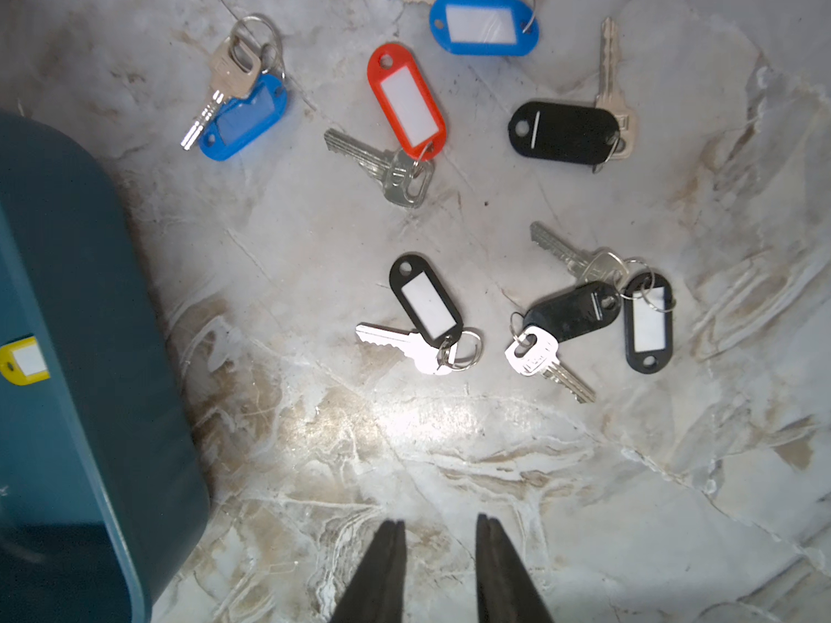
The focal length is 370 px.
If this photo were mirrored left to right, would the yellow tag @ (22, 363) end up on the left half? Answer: no
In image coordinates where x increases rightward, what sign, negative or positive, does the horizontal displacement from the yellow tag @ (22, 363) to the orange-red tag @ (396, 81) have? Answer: positive
